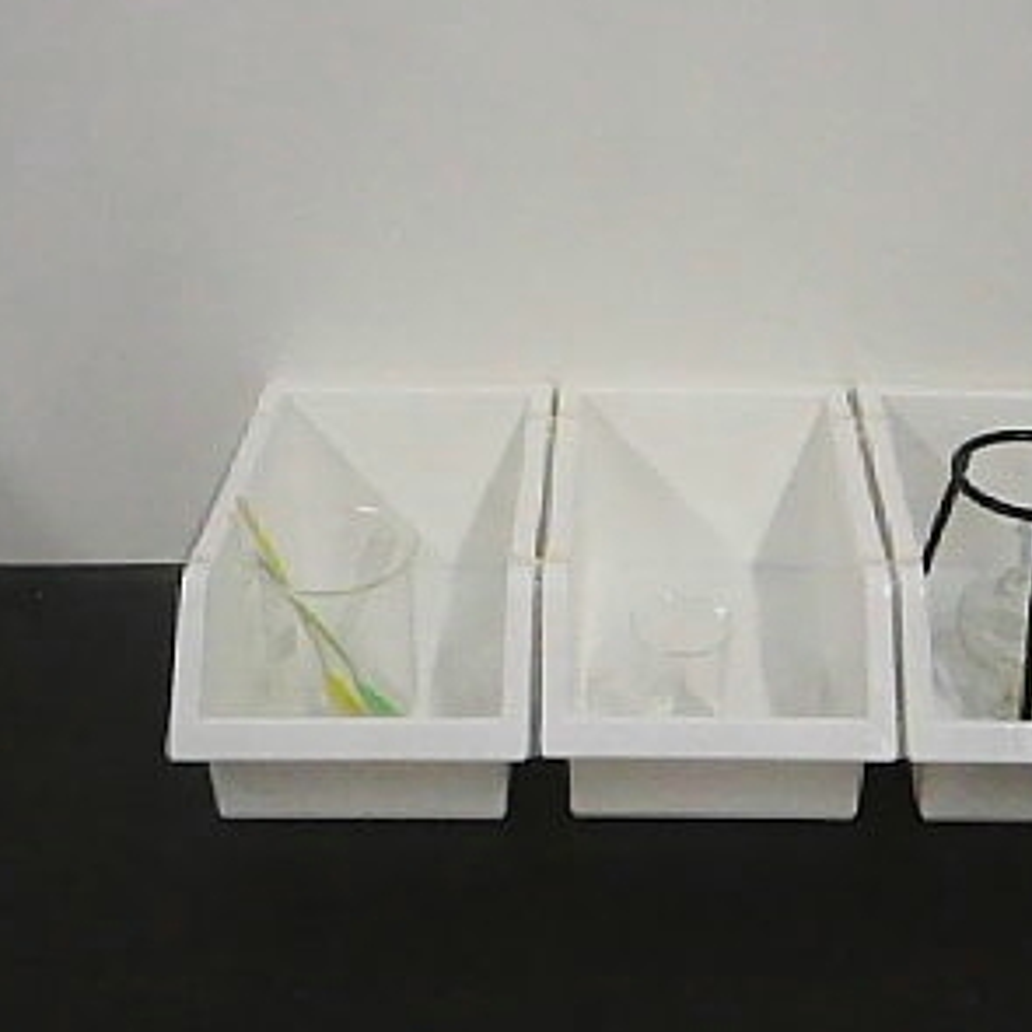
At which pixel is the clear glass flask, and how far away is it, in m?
(988, 578), 0.947 m
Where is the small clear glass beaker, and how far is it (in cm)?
(676, 638), 88.5 cm
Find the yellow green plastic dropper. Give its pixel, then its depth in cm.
(348, 680), 84.0 cm
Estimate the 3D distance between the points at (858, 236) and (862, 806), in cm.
28.7
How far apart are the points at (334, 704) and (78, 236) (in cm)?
27.5
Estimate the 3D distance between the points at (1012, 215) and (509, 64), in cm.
26.6
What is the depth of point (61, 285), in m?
0.900
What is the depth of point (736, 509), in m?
0.937
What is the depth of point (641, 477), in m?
0.933
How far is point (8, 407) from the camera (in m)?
0.932
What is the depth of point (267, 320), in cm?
90.5
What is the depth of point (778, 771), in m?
0.755
